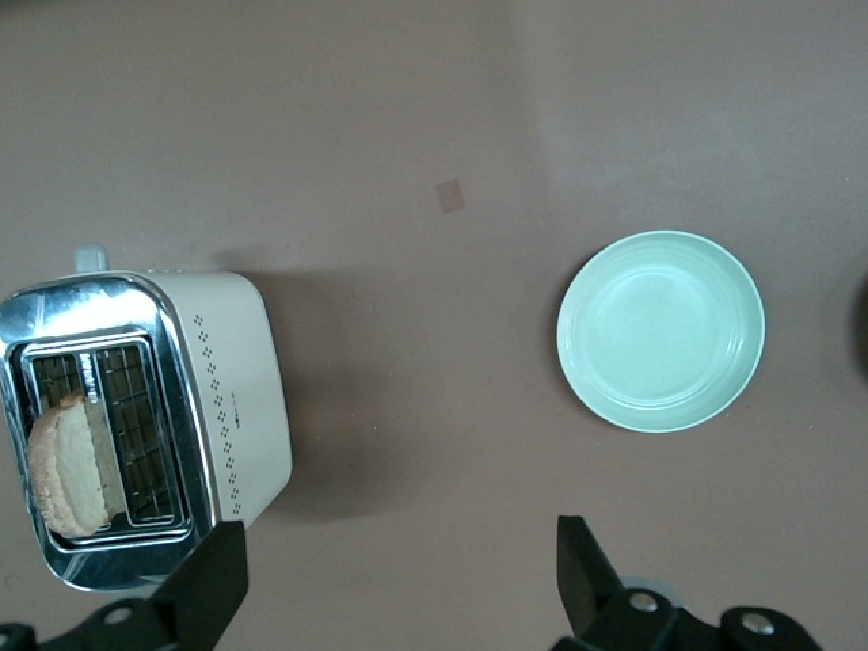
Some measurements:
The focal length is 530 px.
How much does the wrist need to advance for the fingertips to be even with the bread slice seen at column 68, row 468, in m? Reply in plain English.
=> The forward distance from the fingertips along the gripper's axis to the bread slice seen at column 68, row 468 is 0.198m.
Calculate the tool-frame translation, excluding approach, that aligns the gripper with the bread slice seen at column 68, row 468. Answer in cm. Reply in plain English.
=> The alignment correction needed for the bread slice seen at column 68, row 468 in the gripper frame is 25.1cm left and 5.2cm down.
